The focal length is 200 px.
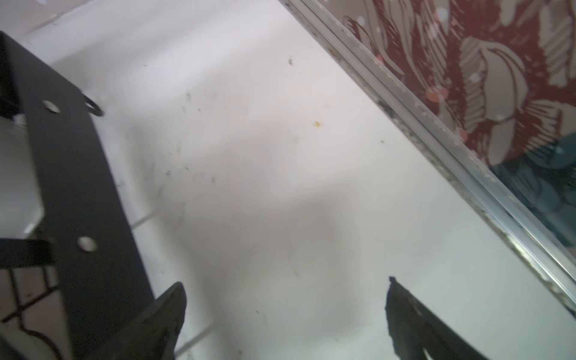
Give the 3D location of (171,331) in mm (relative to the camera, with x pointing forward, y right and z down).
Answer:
(84, -48, 60)

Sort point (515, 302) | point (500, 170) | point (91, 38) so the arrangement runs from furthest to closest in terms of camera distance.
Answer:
point (91, 38) > point (500, 170) > point (515, 302)

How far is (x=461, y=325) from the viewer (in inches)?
5.10

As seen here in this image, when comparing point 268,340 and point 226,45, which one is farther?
point 226,45

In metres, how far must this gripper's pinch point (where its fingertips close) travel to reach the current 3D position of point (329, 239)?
0.064

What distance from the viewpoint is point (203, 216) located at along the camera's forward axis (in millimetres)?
159

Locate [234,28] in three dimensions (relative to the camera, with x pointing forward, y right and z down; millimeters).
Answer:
(218, -56, -151)

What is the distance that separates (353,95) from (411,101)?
0.094 metres

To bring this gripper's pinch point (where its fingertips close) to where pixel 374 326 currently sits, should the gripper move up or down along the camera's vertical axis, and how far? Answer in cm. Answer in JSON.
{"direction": "down", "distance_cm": 4.1}

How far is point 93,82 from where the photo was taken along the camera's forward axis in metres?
0.206

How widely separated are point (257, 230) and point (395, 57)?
0.760 ft

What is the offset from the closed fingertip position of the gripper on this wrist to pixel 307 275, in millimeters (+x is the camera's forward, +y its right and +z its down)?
(49, 16, 15)

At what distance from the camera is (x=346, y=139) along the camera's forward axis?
172mm

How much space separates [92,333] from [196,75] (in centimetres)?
19.5

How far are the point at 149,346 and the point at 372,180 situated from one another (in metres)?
0.156

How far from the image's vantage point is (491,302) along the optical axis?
132 mm

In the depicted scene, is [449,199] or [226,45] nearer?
[449,199]

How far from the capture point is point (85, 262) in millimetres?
98

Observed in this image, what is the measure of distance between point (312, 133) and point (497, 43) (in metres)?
0.148

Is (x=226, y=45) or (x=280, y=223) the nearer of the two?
(x=280, y=223)

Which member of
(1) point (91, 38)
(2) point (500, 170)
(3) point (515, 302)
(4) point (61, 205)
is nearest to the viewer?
(4) point (61, 205)

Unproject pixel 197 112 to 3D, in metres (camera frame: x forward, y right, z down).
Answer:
(0.188, -0.083, -0.056)

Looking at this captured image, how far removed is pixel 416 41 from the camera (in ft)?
0.654

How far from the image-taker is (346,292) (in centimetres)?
13.9

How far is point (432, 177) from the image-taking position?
0.520 feet

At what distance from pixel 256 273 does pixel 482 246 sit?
16.1 cm

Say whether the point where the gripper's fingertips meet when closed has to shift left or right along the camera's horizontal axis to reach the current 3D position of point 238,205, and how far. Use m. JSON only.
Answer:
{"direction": "left", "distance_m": 0.038}
